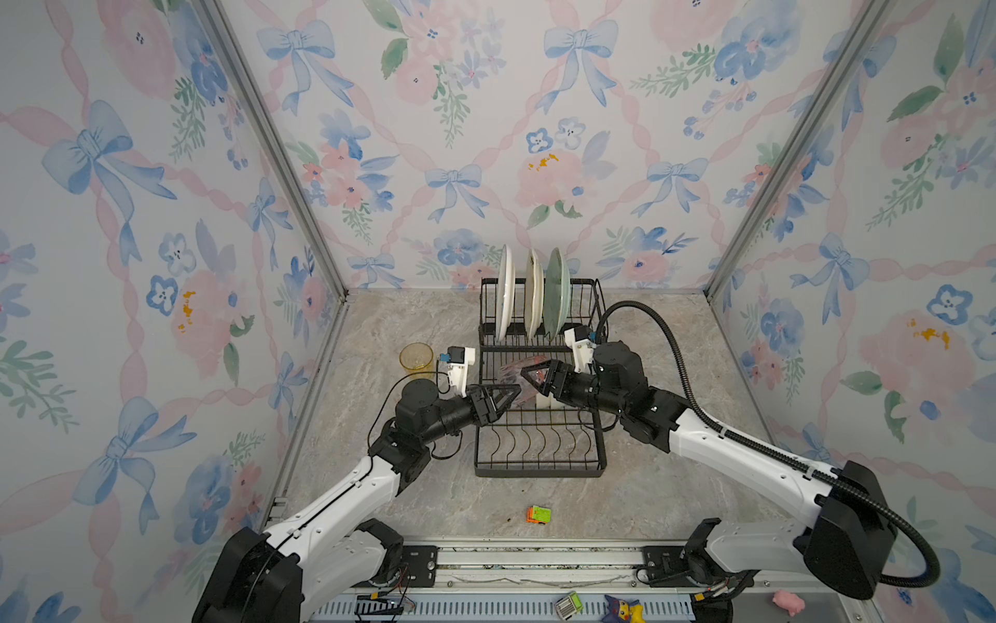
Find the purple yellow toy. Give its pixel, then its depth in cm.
(634, 608), 69.1 cm
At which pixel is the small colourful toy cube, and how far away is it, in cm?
(535, 514), 79.1 cm
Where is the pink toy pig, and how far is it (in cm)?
(794, 604), 69.8 cm
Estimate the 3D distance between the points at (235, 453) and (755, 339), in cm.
127.9
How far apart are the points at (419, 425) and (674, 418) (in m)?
0.38
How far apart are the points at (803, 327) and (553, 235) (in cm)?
65.0
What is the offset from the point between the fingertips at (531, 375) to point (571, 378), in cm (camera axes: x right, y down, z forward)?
6.4, -0.4, -8.2
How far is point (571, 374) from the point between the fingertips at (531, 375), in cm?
10.4
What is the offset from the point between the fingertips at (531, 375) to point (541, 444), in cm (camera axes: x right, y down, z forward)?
3.3, 17.8, 13.9
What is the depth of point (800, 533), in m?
0.50
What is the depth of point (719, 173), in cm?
96.8
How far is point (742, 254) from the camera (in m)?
1.11
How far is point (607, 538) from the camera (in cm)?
79.4
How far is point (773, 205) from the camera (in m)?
0.99
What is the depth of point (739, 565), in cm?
59.5
